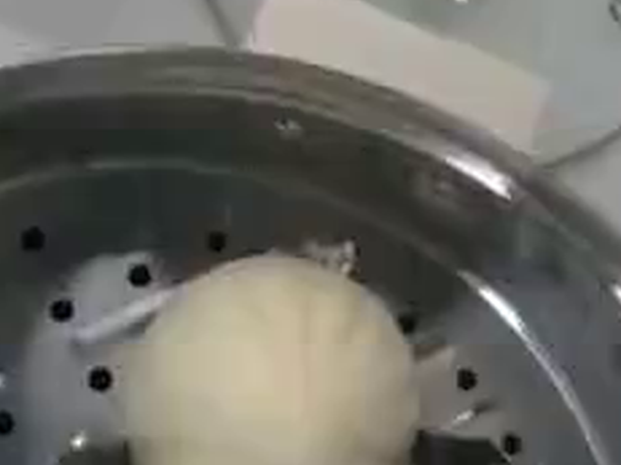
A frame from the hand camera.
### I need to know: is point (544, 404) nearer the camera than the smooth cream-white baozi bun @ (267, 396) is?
nope

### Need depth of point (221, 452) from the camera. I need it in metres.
Roughly 0.179 m.

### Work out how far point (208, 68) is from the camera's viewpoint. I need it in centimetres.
Depth: 19.8 cm.

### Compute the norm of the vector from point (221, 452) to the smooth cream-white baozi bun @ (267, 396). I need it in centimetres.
Best guess: 1.5 cm.

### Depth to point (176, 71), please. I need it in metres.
Point (176, 71) sits about 0.196 m away.

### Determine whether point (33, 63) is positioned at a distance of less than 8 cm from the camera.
nope

